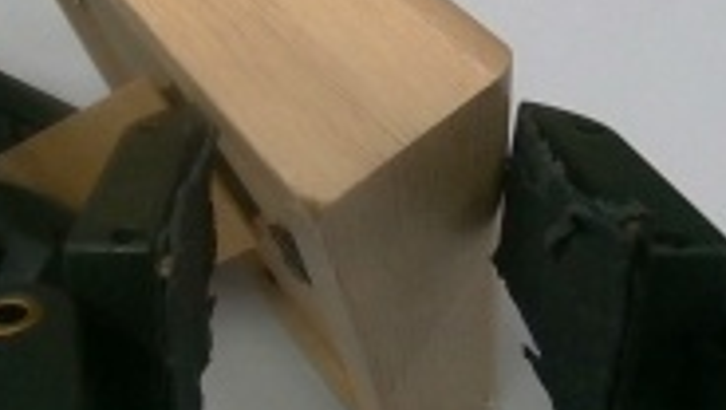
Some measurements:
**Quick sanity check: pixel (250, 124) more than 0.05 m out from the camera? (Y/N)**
Y

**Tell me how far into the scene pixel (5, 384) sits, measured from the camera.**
5.9 cm from the camera.

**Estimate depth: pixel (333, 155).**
Pixel (333, 155) sits about 8.2 cm away.

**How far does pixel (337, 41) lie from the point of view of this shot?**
Roughly 8.9 cm from the viewpoint.

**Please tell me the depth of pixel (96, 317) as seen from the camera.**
7.1 cm or so.

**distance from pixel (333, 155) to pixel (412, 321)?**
I'd say 3.8 cm.

